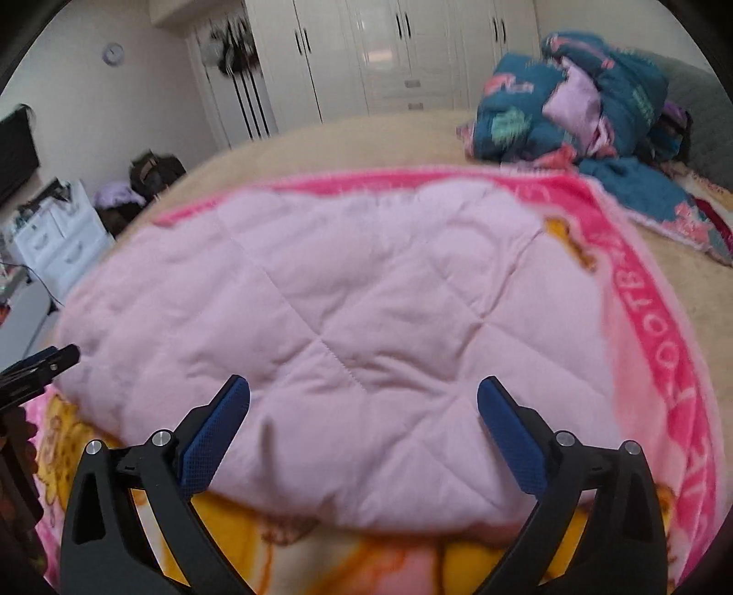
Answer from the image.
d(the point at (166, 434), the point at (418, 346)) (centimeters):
11.4
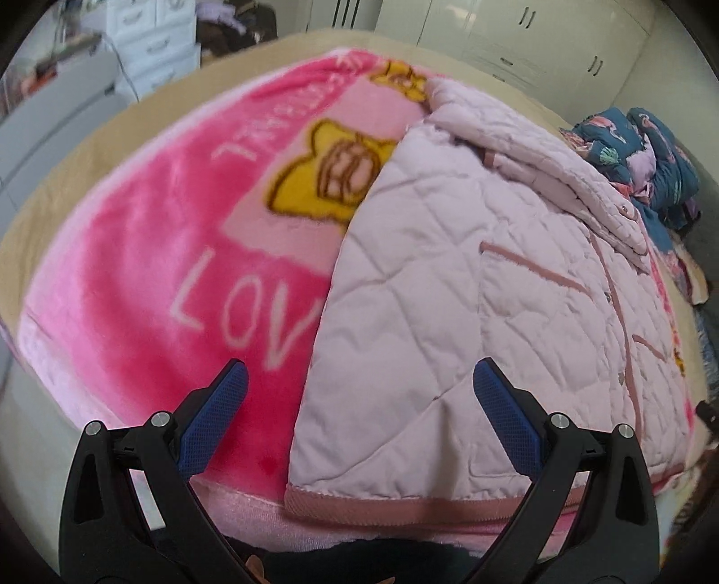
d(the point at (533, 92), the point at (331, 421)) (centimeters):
301.5
